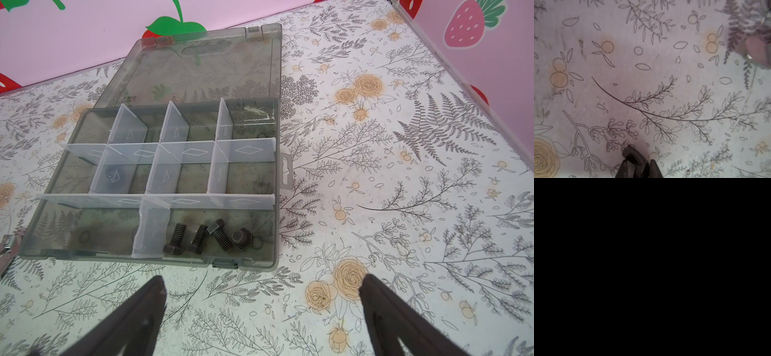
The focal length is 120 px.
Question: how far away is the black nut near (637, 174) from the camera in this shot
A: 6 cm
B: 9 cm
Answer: B

